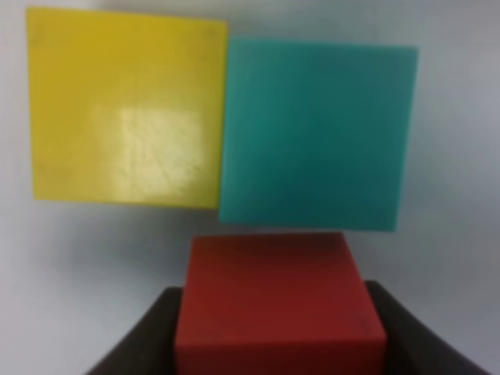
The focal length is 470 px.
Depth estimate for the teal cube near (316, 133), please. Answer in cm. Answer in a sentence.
The camera is separated from the teal cube near (316, 133) by 9 cm.
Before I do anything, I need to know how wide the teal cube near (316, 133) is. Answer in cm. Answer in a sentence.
The teal cube near (316, 133) is approximately 4 cm in width.
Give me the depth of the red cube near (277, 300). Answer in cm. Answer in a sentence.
The red cube near (277, 300) lies at roughly 10 cm from the camera.
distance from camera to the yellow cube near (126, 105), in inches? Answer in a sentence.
Relative to the camera, the yellow cube near (126, 105) sits at a depth of 4 in.
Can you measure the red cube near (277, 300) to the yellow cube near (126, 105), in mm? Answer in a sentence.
Measured point to point, the red cube near (277, 300) and the yellow cube near (126, 105) are 51 mm apart.
